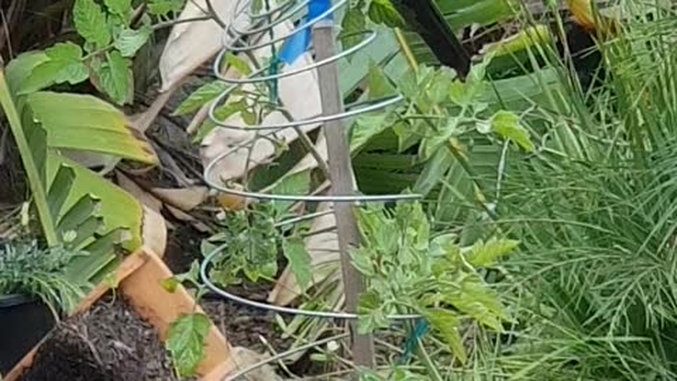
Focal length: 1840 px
Question: Is it the case that point (624,6) lies farther from the camera than point (615,315)? (Y/N)
Answer: Y

Question: Is it the case that the serrated leaf @ (57,68) lies farther from the camera than point (23,130)? (Y/N)
Answer: N

Question: what is distance between the serrated leaf @ (57,68) and the wooden stake @ (342,184)
Round it. Don't use digits.
Answer: thirty-eight centimetres

Question: For this image, is the wooden stake @ (342,184) less than 300 centimetres away from the camera? (Y/N)
Answer: Y

Question: Along the viewing direction, how far away is point (58,68)? Round it. Don't use digits.
Answer: two hundred twenty-six centimetres

